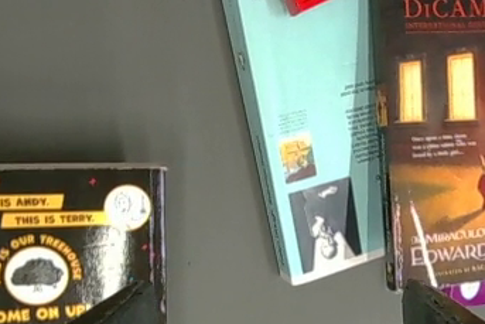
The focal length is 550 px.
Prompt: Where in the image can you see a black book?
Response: (28, 268)

